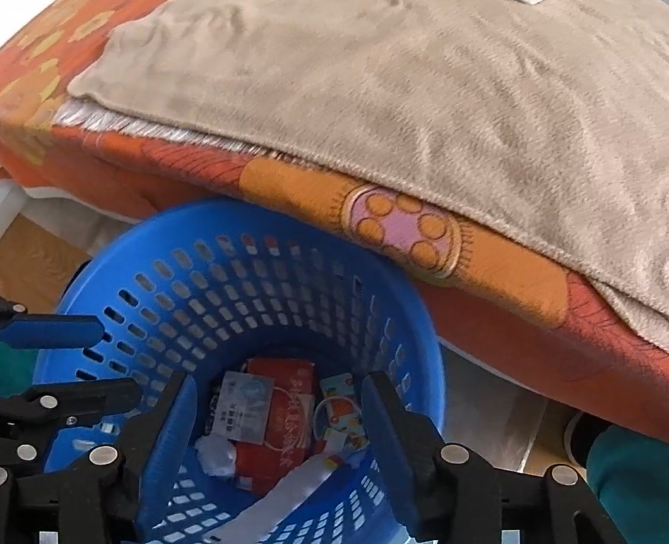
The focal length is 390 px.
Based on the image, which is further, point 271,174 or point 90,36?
point 90,36

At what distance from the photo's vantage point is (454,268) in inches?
6.06

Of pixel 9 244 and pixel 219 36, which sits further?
pixel 9 244

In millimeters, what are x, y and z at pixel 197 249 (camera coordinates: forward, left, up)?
(272, 100, 17)

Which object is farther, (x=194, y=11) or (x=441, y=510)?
(x=194, y=11)

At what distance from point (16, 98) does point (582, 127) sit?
0.495 m

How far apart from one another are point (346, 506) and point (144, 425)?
25.0cm

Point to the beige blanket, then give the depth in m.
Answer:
(445, 69), 0.192 m

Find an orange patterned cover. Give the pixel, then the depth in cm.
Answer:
(287,182), 17.5 cm

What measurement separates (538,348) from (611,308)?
60 millimetres

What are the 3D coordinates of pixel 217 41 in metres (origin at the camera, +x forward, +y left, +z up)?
(0.226, 0.075, 0.161)

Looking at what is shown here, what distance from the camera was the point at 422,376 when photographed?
185 millimetres

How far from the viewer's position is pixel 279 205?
17.6 cm

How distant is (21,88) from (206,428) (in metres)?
0.449

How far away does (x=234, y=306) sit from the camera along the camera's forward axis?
1.147 feet

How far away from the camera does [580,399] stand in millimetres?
215

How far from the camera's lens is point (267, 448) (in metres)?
0.377

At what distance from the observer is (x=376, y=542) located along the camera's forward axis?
14.6 cm

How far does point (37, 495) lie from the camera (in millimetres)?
54
